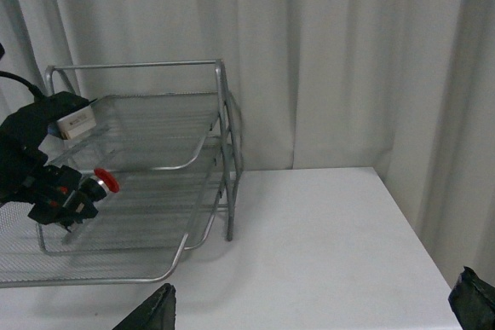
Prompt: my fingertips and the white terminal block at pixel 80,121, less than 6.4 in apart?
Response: nope

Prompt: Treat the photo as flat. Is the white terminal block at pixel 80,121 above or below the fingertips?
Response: above

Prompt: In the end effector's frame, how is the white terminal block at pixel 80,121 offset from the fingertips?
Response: 8.0 in left / 1.0 in down / 10.4 in forward

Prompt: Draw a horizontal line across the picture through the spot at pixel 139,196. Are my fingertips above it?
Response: nope

